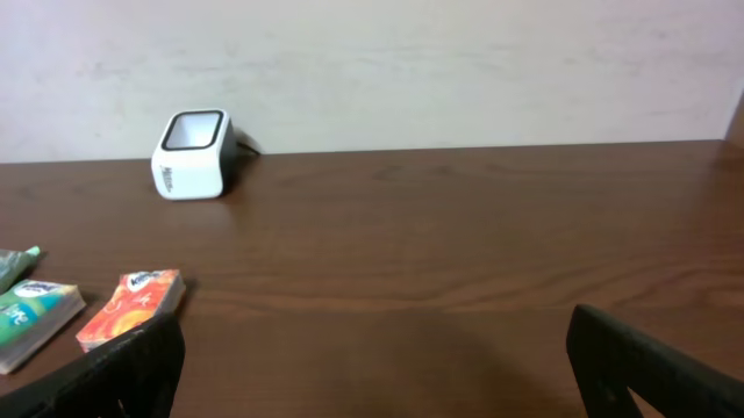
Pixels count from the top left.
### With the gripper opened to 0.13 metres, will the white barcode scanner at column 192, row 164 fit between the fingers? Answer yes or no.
Yes

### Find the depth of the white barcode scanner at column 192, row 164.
47.1 centimetres

